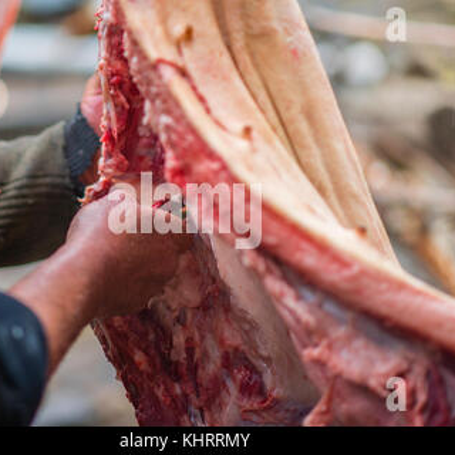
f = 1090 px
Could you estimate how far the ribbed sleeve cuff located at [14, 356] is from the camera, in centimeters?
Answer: 89.7 centimeters
